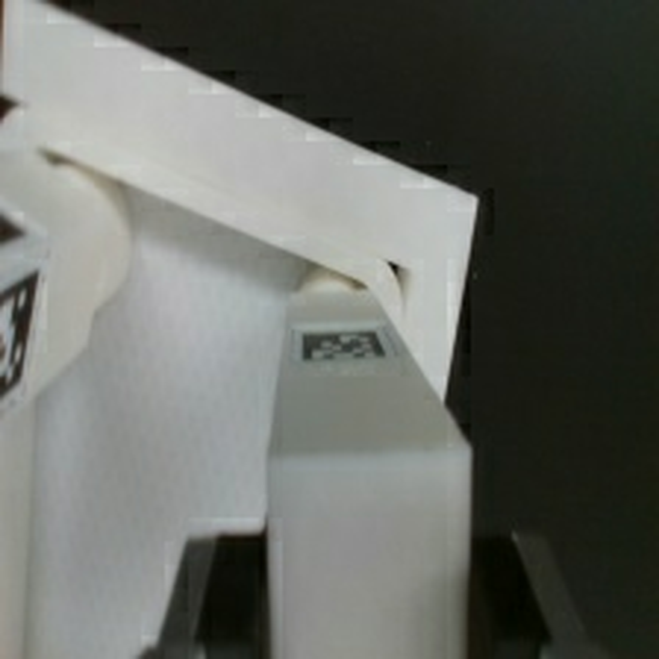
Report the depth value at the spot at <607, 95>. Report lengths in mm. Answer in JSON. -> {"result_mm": 195}
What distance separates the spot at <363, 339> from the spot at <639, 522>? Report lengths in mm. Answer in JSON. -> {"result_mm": 183}
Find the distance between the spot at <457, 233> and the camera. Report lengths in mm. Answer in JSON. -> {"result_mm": 174}
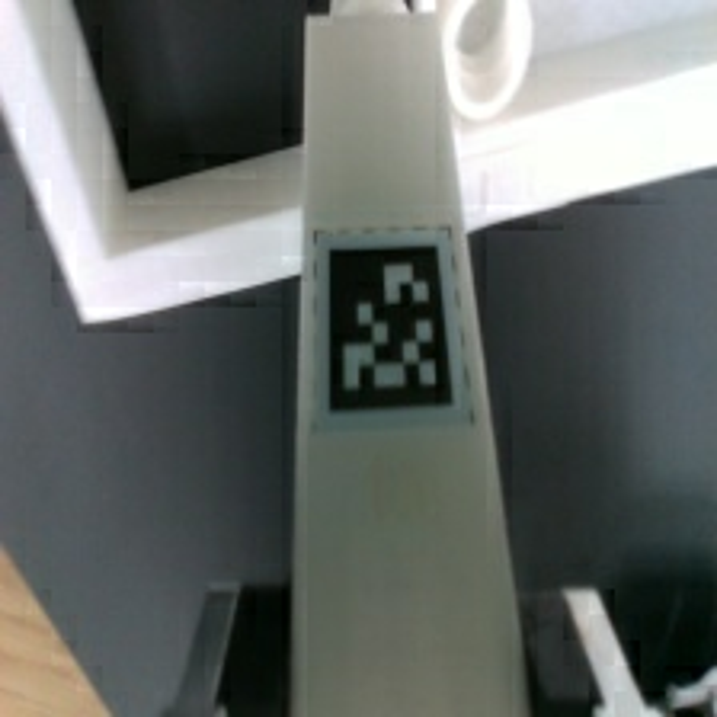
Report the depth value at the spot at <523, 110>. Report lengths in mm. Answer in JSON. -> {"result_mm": 212}
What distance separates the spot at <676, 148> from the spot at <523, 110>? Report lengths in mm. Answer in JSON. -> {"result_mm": 66}
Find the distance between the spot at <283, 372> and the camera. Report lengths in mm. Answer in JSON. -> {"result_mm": 298}
